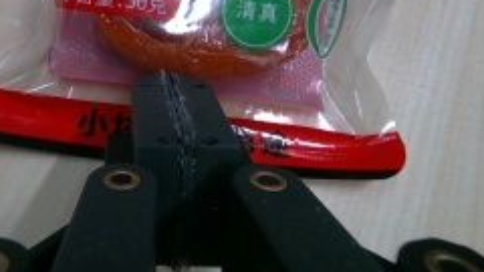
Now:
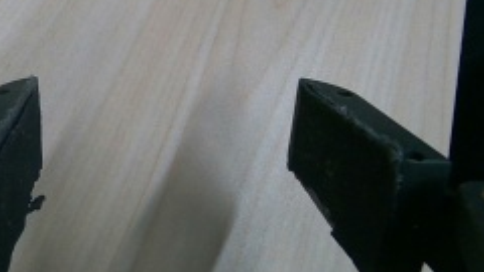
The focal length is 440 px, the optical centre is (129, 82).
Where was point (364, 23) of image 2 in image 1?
[403, 65]
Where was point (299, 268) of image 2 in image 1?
out of view
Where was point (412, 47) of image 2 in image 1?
[464, 94]
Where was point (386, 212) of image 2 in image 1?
on the gripper
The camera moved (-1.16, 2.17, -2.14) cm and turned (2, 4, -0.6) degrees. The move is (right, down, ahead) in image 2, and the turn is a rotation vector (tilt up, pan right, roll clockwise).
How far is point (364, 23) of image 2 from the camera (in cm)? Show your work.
Match in image 1: (403, 65)
Lens distortion: small
Without the rotation = (403, 65) rotated by (-2, -4, 0.6) degrees = (362, 83)
Shift in y = 83 - 23 = 60 px
Pixels from centre = 83 - 82 = 1 px
Depth = (focal length * move down - pixels from centre * move ahead) / shift = (440 * 2.17 - 1 * (-2.14)) / 60 = (954.8 - (-2.14)) / 60 = 956.94 / 60 = 15.9 cm
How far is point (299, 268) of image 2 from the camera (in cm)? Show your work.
Match in image 1: out of view, so can't triangulate
Depth: about 11.9 cm
